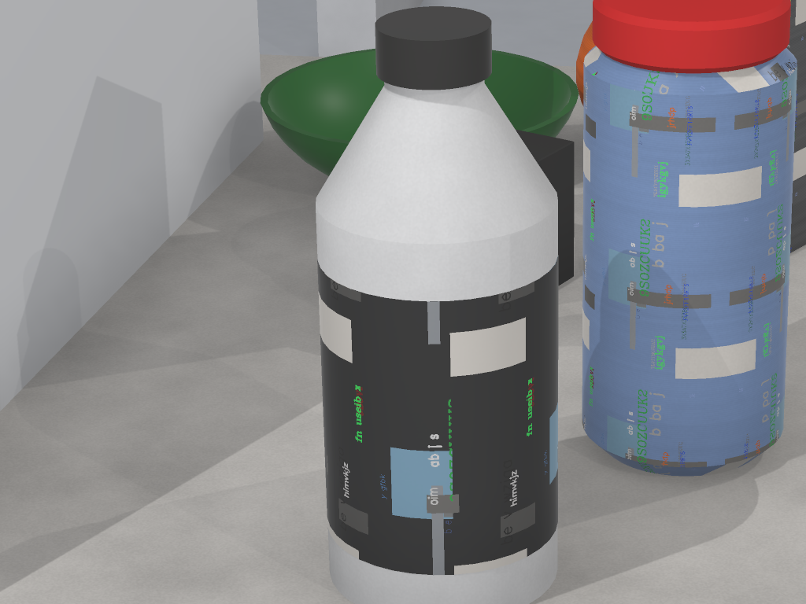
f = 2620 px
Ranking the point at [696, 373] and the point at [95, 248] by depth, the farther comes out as the point at [95, 248].
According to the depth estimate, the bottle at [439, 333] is 26.4 inches from the camera.
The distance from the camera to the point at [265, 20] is 136.1 inches.
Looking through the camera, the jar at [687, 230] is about 29.3 inches away.
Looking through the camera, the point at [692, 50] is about 28.5 inches away.
